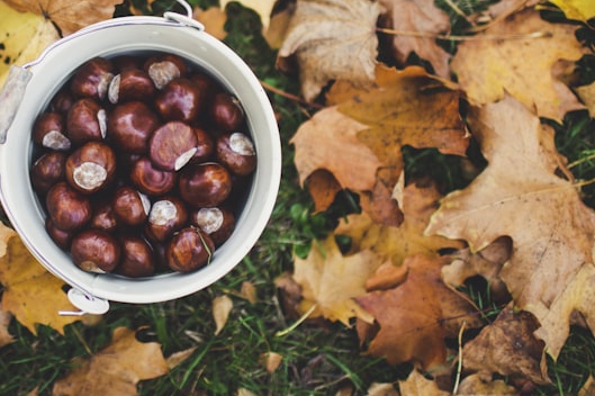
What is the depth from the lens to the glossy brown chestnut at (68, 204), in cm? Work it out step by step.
Edge pixels: (66, 182), (66, 231)
Real span across the view ≈ 2.9 cm
Span in pixels = 231 - 182 = 49 px
Focal length ≈ 1110 px
Distance = focal length × real span / span in pixels = 1110 × 2.9 / 49 = 65.7 cm
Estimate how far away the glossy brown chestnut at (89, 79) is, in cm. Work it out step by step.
Edge pixels: (69, 79), (112, 79)
Real span across the view ≈ 2.5 cm
Span in pixels = 112 - 69 = 43 px
Distance = focal length × real span / span in pixels = 1110 × 2.5 / 43 = 64.5 cm
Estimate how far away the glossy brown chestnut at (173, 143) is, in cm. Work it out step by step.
Edge pixels: (173, 120), (173, 171)
Real span across the view ≈ 3.0 cm
Span in pixels = 171 - 120 = 51 px
Distance = focal length × real span / span in pixels = 1110 × 3.0 / 51 = 65.3 cm
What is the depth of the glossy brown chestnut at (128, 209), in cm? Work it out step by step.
Edge pixels: (131, 187), (131, 226)
Real span across the view ≈ 2.3 cm
Span in pixels = 226 - 187 = 39 px
Distance = focal length × real span / span in pixels = 1110 × 2.3 / 39 = 65.5 cm
